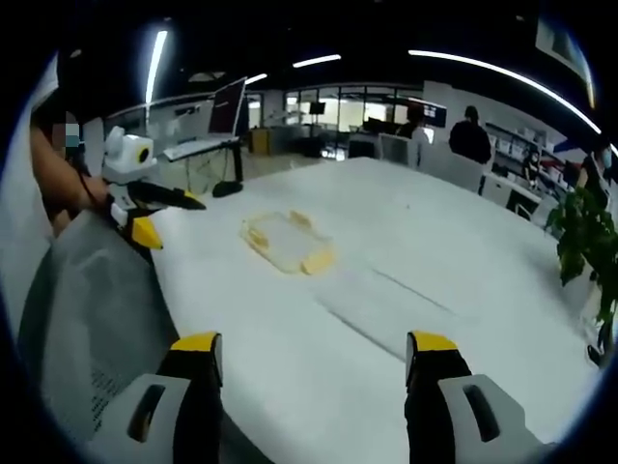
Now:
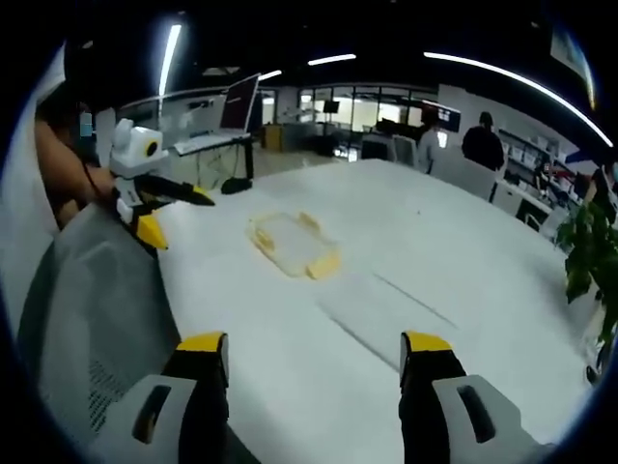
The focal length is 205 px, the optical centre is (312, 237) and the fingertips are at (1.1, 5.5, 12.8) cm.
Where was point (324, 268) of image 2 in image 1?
[318, 263]
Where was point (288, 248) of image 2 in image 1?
[281, 246]
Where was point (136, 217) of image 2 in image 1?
[131, 219]
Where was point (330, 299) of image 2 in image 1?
[326, 293]
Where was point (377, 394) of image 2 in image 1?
[379, 388]
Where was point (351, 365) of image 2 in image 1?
[353, 358]
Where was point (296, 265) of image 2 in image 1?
[291, 261]
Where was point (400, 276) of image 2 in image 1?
[395, 269]
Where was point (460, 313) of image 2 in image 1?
[457, 302]
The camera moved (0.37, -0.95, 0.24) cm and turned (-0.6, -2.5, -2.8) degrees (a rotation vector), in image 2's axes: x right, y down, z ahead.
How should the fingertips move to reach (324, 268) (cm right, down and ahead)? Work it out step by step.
Same point in image 1: (318, 263)
Lens distortion: small
Without the rotation = (318, 263) rotated by (0.6, 2.5, 2.8) degrees = (326, 261)
Disparity in y = 261 − 268 = -7 px, too small to triangulate
Estimated depth ≈ 31.9 cm
Right of the camera = (x − centre x) × depth / focal length = (324 − 312) × 31.9 / 205 = 1.9 cm
Down from the camera = (y − centre y) × depth / focal length = (268 − 237) × 31.9 / 205 = 4.8 cm
Offset = (right, down, depth) − fingertips = (1.9, 4.8, 31.9) − (1.1, 5.5, 12.8) = (0.8, -0.7, 19.1) cm
If I closed now, would that point be between the fingertips? no
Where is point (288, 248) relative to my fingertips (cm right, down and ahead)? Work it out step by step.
Same point in image 1: (281, 246)
Lens distortion: small
Without the rotation = (281, 246) rotated by (0.6, 2.5, 2.8) degrees = (290, 243)
Disparity in y = 243 − 248 = -5 px, too small to triangulate
Estimated depth ≈ 35.8 cm
Right of the camera = (x − centre x) × depth / focal length = (288 − 312) × 35.8 / 205 = -4.2 cm
Down from the camera = (y − centre y) × depth / focal length = (248 − 237) × 35.8 / 205 = 1.9 cm
Offset = (right, down, depth) − fingertips = (-4.2, 1.9, 35.8) − (1.1, 5.5, 12.8) = (-5.3, -3.6, 23.0) cm
If I closed now, would that point be between the fingertips? no
